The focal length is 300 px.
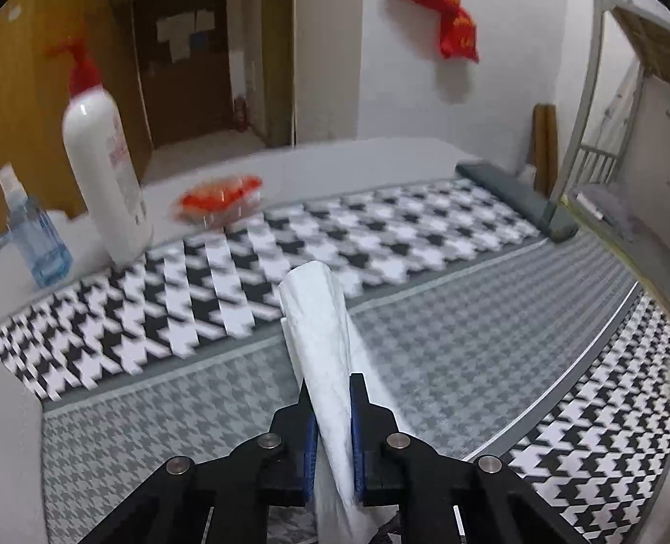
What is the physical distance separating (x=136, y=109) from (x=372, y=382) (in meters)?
3.420

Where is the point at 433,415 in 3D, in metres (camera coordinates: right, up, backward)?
(0.049, -0.070, -0.129)

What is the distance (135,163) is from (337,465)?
2.881 meters

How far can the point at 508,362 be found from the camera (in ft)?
0.496

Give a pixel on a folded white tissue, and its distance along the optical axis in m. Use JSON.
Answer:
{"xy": [318, 318], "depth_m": 0.118}

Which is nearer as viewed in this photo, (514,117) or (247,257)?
(247,257)

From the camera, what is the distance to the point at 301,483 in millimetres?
61

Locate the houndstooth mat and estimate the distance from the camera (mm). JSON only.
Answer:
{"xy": [451, 337], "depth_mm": 165}

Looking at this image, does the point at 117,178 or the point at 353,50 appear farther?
the point at 353,50

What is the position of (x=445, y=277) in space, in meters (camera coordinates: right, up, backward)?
(0.079, -0.003, -0.204)

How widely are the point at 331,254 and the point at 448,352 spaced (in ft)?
0.352

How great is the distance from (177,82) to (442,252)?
3.717m

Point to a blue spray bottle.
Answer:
[39,240]

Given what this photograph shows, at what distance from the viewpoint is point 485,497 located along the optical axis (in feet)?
0.161

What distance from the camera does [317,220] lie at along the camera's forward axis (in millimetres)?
251

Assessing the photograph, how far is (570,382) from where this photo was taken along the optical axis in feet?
0.450

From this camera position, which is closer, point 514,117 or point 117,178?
point 117,178

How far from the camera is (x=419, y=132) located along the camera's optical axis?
1.319 metres

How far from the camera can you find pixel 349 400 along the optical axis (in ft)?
0.318

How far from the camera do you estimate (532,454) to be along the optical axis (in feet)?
0.352
